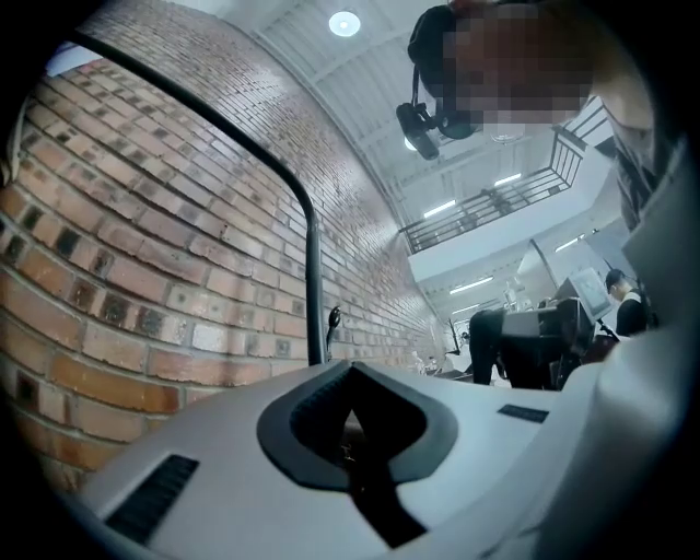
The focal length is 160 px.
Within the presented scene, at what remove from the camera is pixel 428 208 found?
5072 millimetres

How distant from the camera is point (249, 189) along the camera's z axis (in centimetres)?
44.9

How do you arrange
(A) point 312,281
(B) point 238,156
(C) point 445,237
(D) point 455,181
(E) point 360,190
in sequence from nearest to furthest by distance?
1. (A) point 312,281
2. (B) point 238,156
3. (E) point 360,190
4. (C) point 445,237
5. (D) point 455,181

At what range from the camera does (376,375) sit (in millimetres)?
85

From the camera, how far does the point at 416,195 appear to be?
190.01 inches

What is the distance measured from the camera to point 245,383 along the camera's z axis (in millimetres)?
277

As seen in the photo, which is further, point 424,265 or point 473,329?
point 424,265

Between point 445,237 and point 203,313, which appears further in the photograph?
point 445,237

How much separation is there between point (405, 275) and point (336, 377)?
244.4cm

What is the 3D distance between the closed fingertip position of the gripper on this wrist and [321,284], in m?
0.15

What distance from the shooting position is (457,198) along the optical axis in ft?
15.47

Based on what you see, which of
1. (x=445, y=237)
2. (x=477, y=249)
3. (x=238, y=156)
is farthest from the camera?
(x=445, y=237)

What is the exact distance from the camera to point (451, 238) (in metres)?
3.38

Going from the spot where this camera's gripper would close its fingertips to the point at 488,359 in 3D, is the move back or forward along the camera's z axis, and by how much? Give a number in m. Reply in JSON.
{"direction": "forward", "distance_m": 0.045}

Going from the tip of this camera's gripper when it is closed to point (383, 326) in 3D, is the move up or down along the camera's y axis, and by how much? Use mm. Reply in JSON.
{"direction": "down", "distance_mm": 242}

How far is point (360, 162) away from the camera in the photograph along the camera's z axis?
297.6cm

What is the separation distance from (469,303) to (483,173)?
4.31 m

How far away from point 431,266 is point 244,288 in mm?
3702

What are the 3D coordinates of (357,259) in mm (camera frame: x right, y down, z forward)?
(36, -121, 1008)

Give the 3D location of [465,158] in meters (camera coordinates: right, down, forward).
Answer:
(3.440, -3.670, 3.736)

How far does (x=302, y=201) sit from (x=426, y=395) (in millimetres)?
350

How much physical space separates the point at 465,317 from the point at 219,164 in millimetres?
6704

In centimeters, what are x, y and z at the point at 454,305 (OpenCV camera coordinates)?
(341.8, 87.6, 493.8)

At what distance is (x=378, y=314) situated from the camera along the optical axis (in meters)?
1.01

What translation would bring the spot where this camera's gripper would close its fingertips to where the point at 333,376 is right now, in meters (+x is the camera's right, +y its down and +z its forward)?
(-0.018, 0.003, -0.023)

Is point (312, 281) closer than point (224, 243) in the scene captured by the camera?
Yes

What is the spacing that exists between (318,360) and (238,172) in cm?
60.2
